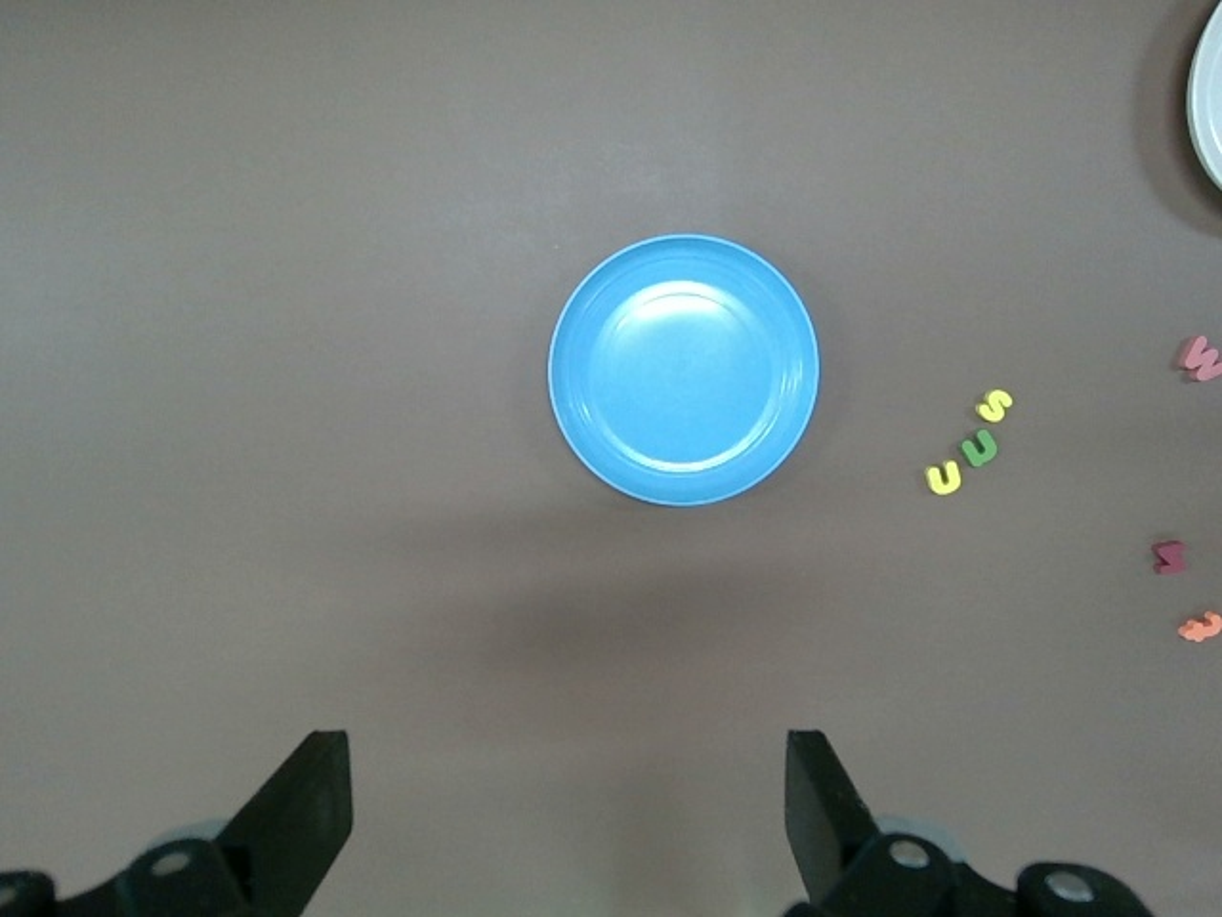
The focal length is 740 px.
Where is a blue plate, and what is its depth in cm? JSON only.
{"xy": [684, 348], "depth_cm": 55.6}
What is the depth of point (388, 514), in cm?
58.0
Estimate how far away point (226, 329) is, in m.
0.555
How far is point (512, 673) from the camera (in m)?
0.602
